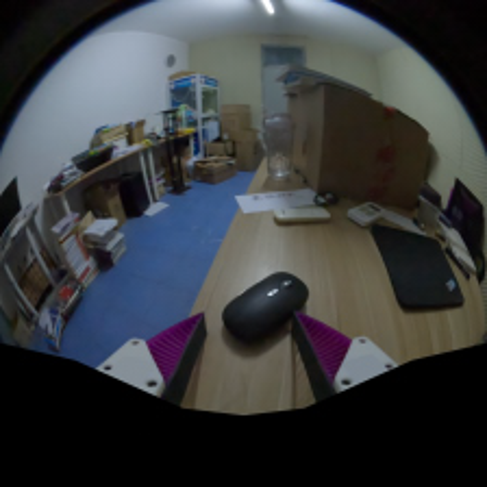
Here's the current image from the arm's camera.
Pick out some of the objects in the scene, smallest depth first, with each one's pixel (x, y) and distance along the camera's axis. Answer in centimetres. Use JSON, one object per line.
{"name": "black computer mouse", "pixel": [264, 307], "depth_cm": 17.7}
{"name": "white calculator", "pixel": [366, 214], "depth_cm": 36.1}
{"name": "white power bank", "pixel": [305, 214], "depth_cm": 36.2}
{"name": "large brown cardboard box", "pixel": [346, 144], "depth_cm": 37.0}
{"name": "white paper sheet", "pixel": [398, 220], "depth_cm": 38.2}
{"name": "white paper sheet", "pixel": [253, 203], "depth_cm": 42.5}
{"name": "clear plastic pitcher", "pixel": [277, 129], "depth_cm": 45.7}
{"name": "stack of papers", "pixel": [101, 231], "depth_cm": 111.2}
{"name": "large brown cardboard box", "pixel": [103, 198], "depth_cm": 144.7}
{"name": "white paper sheet", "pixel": [157, 207], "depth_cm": 204.0}
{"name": "large brown cardboard box", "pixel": [211, 170], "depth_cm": 243.1}
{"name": "large brown cardboard box", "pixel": [235, 118], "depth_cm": 258.7}
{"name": "stacked cardboard box", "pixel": [235, 120], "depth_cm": 261.4}
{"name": "large brown cardboard box", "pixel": [218, 148], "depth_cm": 279.6}
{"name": "large brown cardboard box", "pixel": [248, 153], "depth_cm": 286.8}

